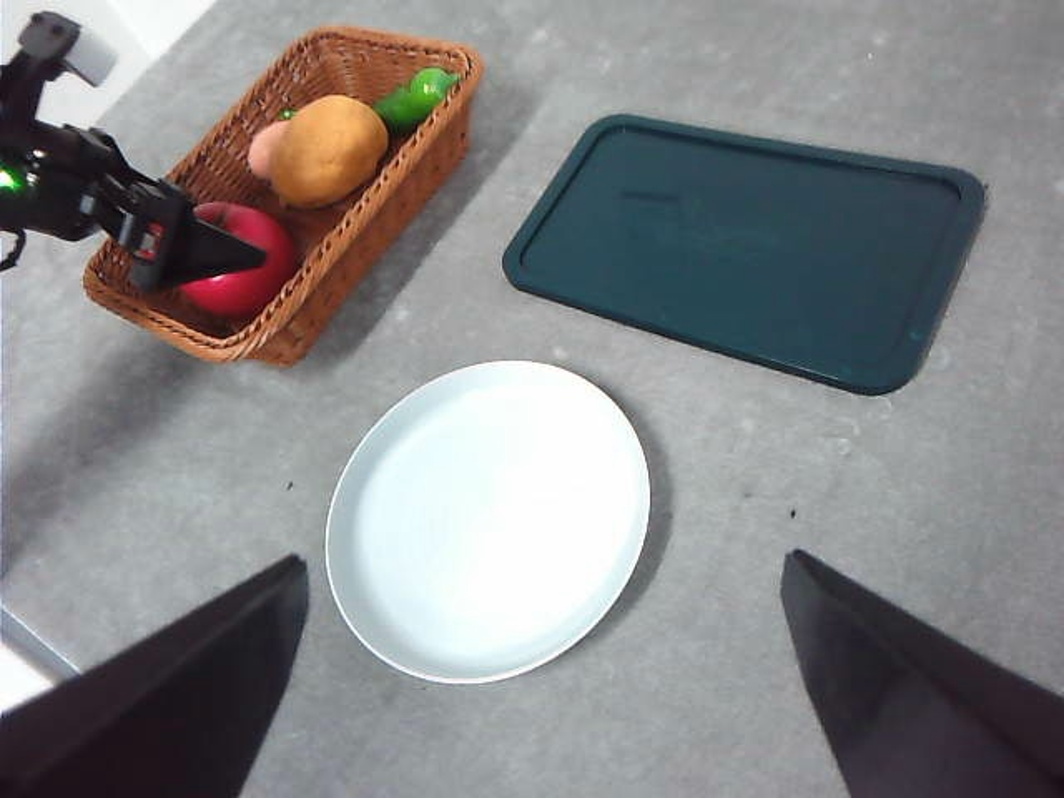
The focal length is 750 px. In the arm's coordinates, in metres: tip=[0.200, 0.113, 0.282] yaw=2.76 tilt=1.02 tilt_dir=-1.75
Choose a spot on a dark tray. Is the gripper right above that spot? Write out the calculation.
Dark tray: pixel (800, 258)
Spot straight below the gripper: (725, 796)
Gap right in the image ≈ 0.083 m
Gap up in the image ≈ 0.283 m
Image right, in the arm's axes = (cos(yaw), sin(yaw)) = (cos(2.76), sin(2.76)) = (-0.928, 0.372)
Image up, in the arm's axes = (-sin(yaw), cos(yaw)) = (-0.372, -0.928)
Move = gap right × image right + gap up × image up = 0.083 × (-0.928, 0.372) + 0.283 × (-0.372, -0.928) = (-0.182, -0.232) m
Goal = tip + move = (0.200, 0.113) + (-0.182, -0.232) = (0.018, -0.119) m
Distance to move = √((-0.182)² + (-0.232)²) = 0.295 m
Lined up (within 0.02 m)? 0.295 ≥ 0.02, so no
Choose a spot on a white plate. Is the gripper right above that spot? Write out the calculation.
White plate: pixel (489, 511)
Spot straight below the gripper: (725, 796)
Gap right in the image ≈ -0.110 m
Gap up in the image ≈ 0.143 m
Image right, in the arm's axes = (cos(yaw), sin(yaw)) = (cos(2.76), sin(2.76)) = (-0.928, 0.372)
Image up, in the arm's axes = (-sin(yaw), cos(yaw)) = (-0.372, -0.928)
Move = gap right × image right + gap up × image up = -0.110 × (-0.928, 0.372) + 0.143 × (-0.372, -0.928) = (0.049, -0.174) m
Goal = tip + move = (0.200, 0.113) + (0.049, -0.174) = (0.249, -0.061) m
Distance to move = √(0.049² + (-0.174)²) = 0.181 m
Lined up (within 0.02 m)? 0.181 ≥ 0.02, so no
